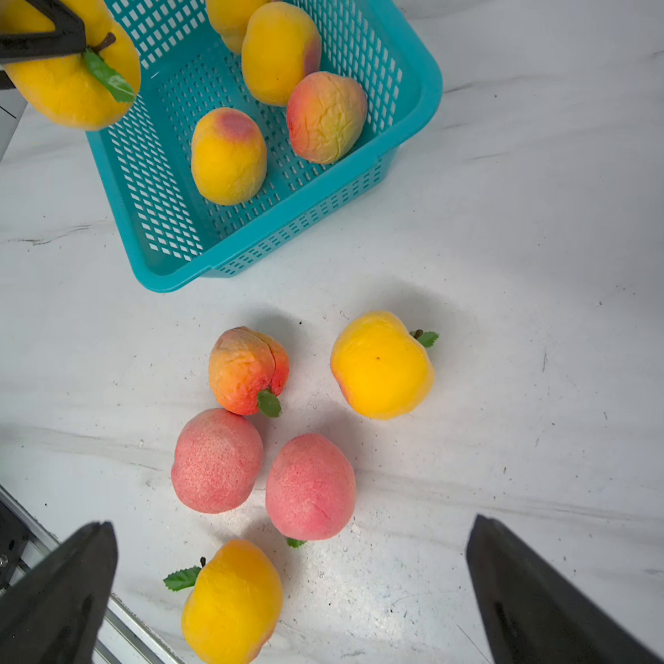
Turning the camera which way, left or right, would succeed in moving the bright yellow peach at 226,139 toward the centre of the frame?
Options: left | right
left
Which side of the image is free of the bright yellow peach at 226,139, right or left?
Options: left | right
right
On which side of the pink-orange peach at 219,444, right or left as the camera sees it, should a brace go so it doesn't tip when the gripper pulls it sideways?
Options: right | left
right
Where would the teal basket at 186,236 land, bottom or top, once the image is given a quarter-turn counterclockwise?
Options: bottom | top
bottom
